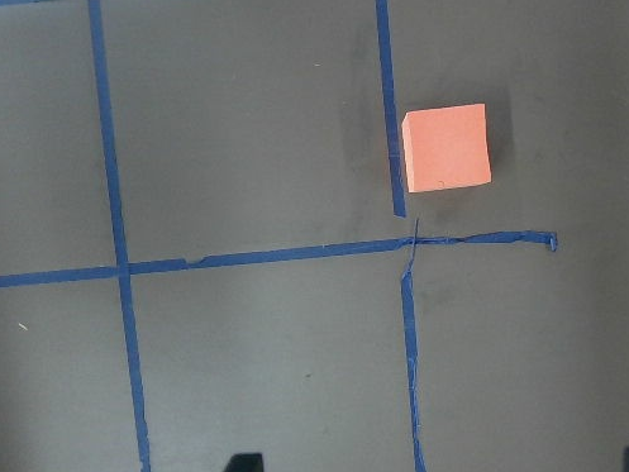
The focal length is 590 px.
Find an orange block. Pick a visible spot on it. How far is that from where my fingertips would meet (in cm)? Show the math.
Where the fingertips would meet: at (439, 464), depth ≈ 16.0 cm
Orange block: at (446, 139), depth ≈ 45.4 cm
Ahead = object depth - fingertip depth = 45.4 - 16.0 = 29.4 cm
Right of the fingertips ≈ 2.7 cm
Down from the fingertips ≈ -14.5 cm
Straight-line distance = √(ahead² + right² + down²) = √(29.4² + 2.7² + (-14.5)²) = 32.9 cm
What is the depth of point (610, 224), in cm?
51.9
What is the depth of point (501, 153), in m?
0.514
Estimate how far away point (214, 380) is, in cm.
52.2
